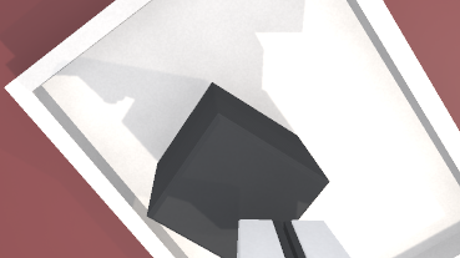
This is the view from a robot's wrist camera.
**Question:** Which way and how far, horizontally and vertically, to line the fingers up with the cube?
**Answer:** It needs 0.011 m left and 0.014 m up.

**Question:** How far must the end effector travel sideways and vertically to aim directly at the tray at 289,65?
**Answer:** Needs 0.011 m right and 0.035 m up to point at the tray.

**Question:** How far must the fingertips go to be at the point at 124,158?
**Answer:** Around 0.065 m to the point at 124,158.

